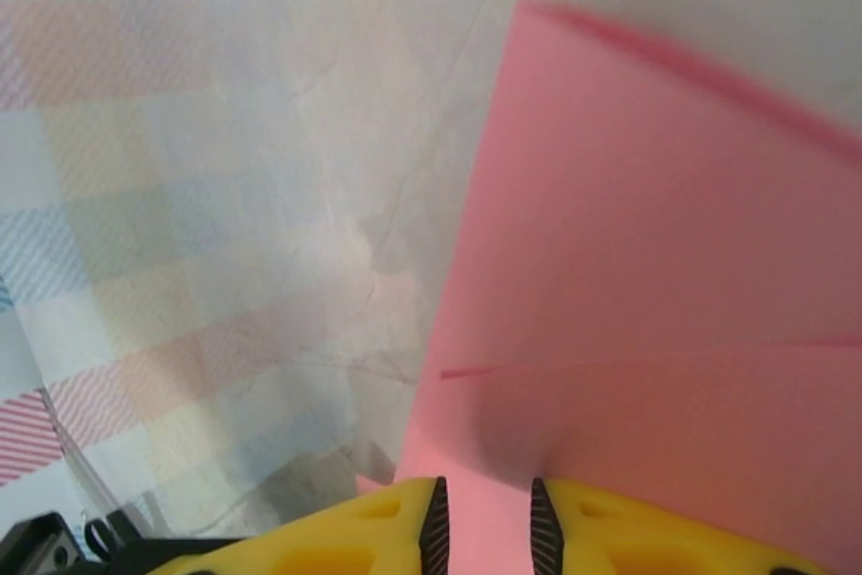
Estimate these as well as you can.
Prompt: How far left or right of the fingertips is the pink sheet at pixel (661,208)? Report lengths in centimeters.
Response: Roughly 1.8 centimeters right for the pink sheet at pixel (661,208).

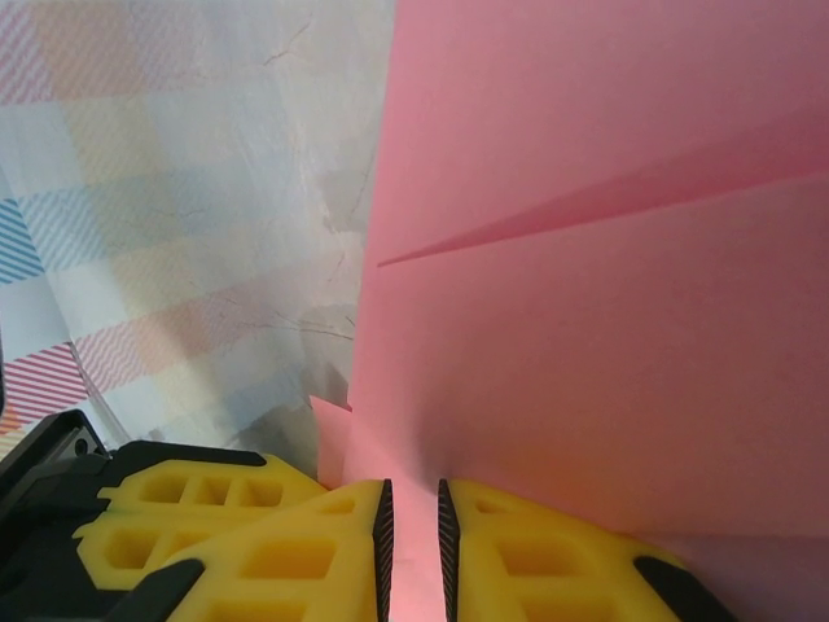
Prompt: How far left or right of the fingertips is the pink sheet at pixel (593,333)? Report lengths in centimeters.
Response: Roughly 2.0 centimeters right for the pink sheet at pixel (593,333).

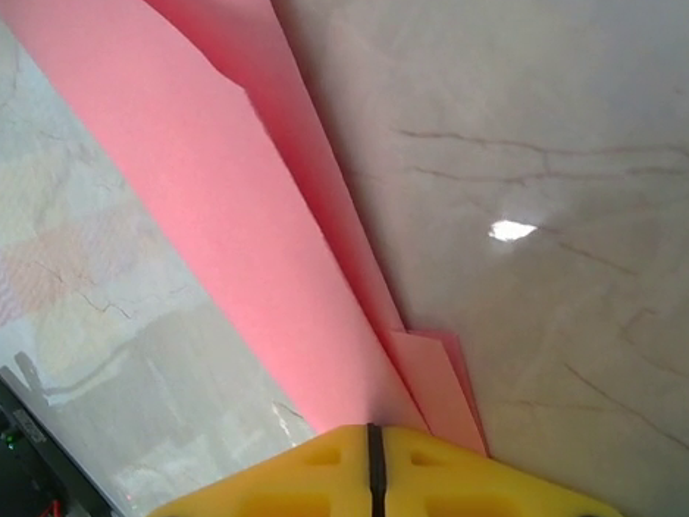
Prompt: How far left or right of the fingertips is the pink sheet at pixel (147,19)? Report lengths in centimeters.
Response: Roughly 3.6 centimeters left for the pink sheet at pixel (147,19).

